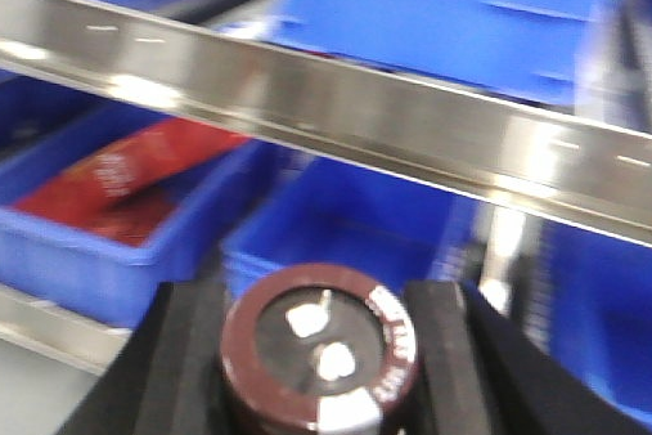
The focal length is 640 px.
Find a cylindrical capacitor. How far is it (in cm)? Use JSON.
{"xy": [318, 350], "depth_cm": 9.8}
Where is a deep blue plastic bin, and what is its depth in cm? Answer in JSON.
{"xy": [638, 330], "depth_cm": 111.2}
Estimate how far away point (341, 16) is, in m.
0.619
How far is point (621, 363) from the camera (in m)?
1.034
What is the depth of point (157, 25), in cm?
61.7
